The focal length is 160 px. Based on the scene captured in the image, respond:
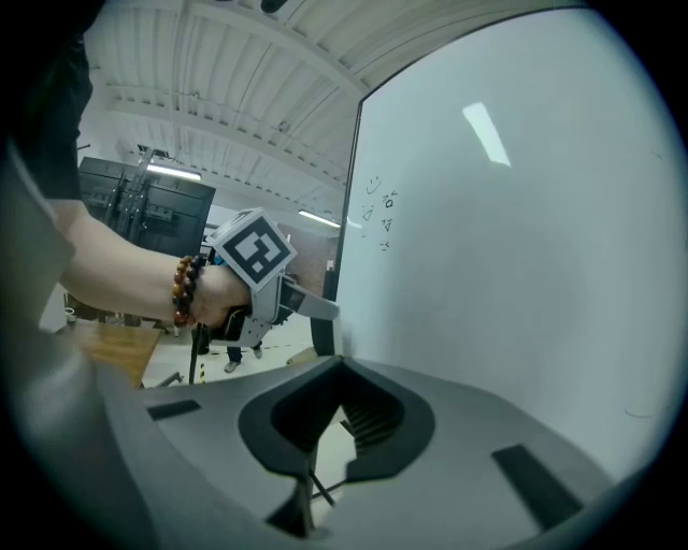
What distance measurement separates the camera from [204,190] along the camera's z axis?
2.983ft

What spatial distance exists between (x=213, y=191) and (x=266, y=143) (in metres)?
1.53

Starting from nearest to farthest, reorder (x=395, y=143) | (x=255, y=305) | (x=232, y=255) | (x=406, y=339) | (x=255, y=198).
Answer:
(x=232, y=255) < (x=255, y=305) < (x=406, y=339) < (x=395, y=143) < (x=255, y=198)

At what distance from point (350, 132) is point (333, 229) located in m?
2.89

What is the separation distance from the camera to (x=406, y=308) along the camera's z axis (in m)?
0.21

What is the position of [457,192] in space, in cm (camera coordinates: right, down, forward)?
(14.1, -10.1, 16.7)

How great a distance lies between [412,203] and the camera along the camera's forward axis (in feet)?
0.73

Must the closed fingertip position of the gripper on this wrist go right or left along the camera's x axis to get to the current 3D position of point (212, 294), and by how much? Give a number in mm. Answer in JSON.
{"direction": "left", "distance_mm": 146}

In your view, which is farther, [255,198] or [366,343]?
[255,198]

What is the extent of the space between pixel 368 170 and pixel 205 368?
225.7 centimetres

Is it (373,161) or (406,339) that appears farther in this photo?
(373,161)

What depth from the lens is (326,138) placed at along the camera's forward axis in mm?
1776

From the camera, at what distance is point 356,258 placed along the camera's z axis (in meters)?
0.31

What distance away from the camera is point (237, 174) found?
2.62 metres

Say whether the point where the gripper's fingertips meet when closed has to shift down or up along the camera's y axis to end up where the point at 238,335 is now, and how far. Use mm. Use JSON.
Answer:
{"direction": "down", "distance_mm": 23}

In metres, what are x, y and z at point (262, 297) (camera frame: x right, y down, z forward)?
(-0.090, 0.026, 0.166)

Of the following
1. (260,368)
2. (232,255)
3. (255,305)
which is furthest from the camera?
(260,368)

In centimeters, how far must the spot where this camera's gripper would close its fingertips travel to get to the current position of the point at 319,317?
12.7

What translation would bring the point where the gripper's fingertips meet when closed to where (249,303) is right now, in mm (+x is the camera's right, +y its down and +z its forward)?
(-105, -18, 67)

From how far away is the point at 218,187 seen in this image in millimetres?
2810

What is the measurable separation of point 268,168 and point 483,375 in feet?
11.25

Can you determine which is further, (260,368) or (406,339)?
(260,368)

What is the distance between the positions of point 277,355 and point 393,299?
234.2 centimetres

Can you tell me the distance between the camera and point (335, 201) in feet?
11.81

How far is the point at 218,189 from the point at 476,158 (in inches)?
174.24

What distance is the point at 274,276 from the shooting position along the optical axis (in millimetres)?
172

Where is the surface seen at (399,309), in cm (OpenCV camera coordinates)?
(7.7, 5.2, 22.1)
